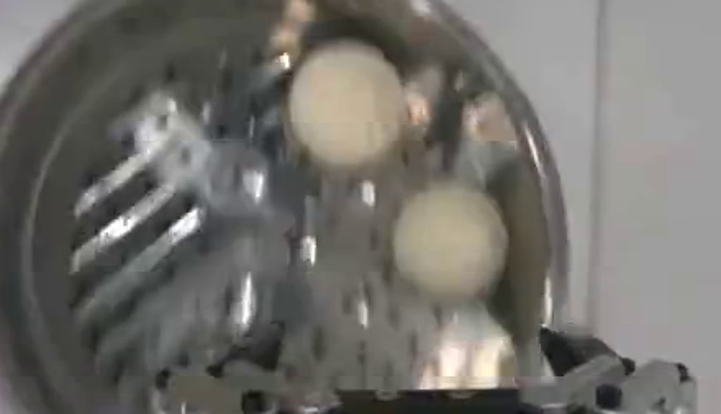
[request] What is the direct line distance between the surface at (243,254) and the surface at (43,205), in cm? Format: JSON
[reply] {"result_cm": 10.8}
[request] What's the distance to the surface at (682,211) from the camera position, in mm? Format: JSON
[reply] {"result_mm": 545}
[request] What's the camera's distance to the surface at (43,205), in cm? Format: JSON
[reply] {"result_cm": 29.7}
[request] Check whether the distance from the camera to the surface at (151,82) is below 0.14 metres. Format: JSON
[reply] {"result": false}
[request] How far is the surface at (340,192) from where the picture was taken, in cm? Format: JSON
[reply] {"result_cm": 35.0}
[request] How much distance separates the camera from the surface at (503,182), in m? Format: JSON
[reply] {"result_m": 0.340}
